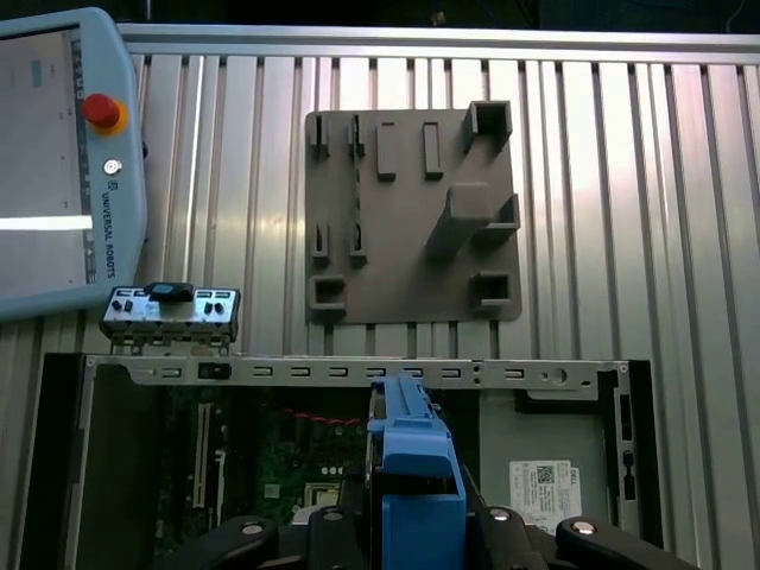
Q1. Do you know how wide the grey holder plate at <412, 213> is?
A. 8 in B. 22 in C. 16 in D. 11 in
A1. A

